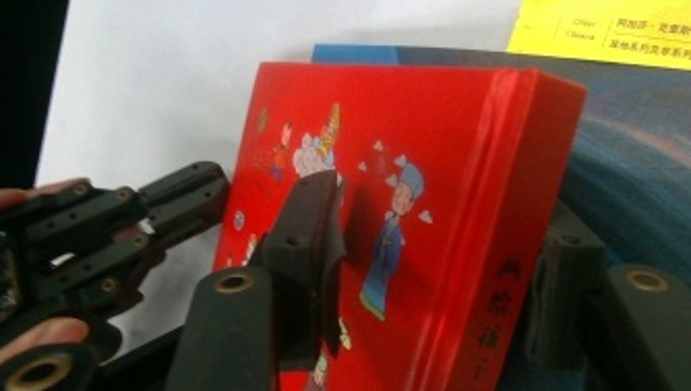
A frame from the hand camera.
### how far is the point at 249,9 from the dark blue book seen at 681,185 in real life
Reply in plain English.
~21.8 centimeters

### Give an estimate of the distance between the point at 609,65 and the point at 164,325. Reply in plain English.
Roughly 27.2 centimeters.

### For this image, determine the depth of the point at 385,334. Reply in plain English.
Roughly 8.0 centimeters.

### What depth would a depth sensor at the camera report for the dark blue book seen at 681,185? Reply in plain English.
9.0 centimeters, roughly.

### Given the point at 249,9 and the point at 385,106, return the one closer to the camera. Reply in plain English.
The nearer one is the point at 385,106.

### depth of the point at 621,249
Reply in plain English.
9.7 centimeters, roughly.

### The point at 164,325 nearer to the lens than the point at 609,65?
No.

